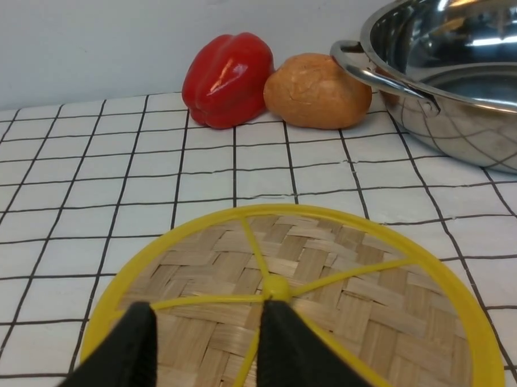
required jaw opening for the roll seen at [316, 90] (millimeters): 60
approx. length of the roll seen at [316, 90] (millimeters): 90
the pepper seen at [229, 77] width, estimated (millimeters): 70
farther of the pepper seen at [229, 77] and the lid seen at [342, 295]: pepper
